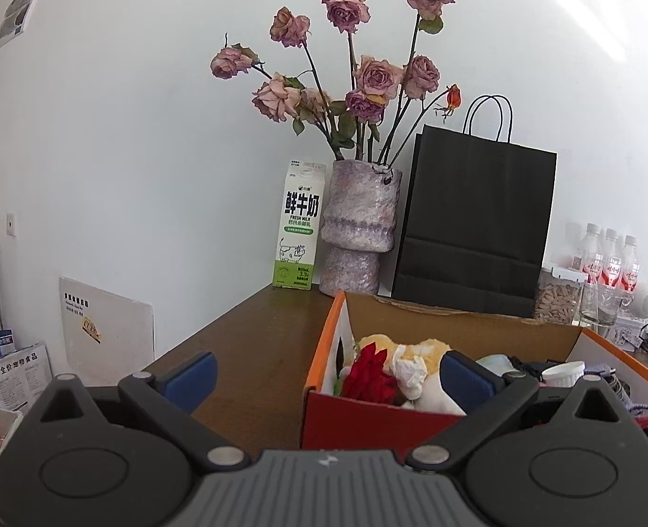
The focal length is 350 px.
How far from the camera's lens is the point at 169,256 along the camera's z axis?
2.599ft

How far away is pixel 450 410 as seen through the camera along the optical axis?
22.1cm

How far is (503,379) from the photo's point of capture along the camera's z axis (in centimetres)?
9.6

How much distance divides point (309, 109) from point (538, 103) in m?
0.483

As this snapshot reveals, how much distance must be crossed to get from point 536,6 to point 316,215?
0.722 meters

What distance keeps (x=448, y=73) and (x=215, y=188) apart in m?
0.559

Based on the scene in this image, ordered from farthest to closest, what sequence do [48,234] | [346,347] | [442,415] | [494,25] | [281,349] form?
1. [48,234]
2. [494,25]
3. [281,349]
4. [346,347]
5. [442,415]

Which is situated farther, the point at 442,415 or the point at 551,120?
the point at 551,120

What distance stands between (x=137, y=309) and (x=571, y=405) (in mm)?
960

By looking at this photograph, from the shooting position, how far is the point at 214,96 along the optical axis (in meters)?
0.711

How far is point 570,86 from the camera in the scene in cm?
55.3

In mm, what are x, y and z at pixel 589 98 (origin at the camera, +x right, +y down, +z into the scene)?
(588, -370, 547)

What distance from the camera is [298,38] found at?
48.4 centimetres

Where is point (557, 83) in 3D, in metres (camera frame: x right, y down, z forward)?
(0.504, -0.392, 0.560)

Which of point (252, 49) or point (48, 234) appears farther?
point (48, 234)

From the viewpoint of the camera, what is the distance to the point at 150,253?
80.4cm

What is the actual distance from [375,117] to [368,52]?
0.834 feet

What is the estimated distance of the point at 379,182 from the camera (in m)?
0.562

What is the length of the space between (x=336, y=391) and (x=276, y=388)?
0.089 meters

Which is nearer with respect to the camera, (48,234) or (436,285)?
(436,285)

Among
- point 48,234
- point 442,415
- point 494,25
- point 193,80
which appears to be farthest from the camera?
point 48,234

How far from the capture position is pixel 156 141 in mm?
756

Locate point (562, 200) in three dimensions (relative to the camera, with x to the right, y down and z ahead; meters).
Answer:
(0.499, -0.133, 0.601)
